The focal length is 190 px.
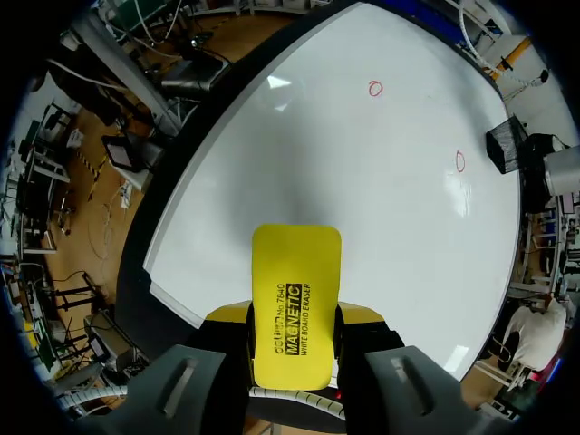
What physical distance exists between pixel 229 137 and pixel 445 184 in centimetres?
28.3

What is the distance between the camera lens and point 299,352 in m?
0.083

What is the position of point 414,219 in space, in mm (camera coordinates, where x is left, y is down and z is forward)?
(-139, -2, 191)

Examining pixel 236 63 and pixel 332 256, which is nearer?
pixel 332 256

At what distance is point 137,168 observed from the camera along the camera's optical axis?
63.7cm

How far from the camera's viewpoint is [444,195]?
194 millimetres

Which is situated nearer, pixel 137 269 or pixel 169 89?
pixel 137 269

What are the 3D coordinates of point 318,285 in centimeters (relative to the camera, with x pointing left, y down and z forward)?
(-1.2, 3.2, 9.2)

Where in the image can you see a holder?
[507, 149]

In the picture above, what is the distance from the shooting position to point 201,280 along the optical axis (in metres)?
0.183

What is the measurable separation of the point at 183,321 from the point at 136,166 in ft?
2.757

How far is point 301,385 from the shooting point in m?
0.079

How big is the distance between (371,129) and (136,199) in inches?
53.26

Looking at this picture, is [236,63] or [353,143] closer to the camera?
[353,143]

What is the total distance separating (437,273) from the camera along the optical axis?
185 millimetres

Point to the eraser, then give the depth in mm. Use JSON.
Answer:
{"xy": [295, 308], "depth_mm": 89}

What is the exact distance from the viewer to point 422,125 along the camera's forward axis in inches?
8.01

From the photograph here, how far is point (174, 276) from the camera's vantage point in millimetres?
183

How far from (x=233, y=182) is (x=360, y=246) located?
0.149 metres
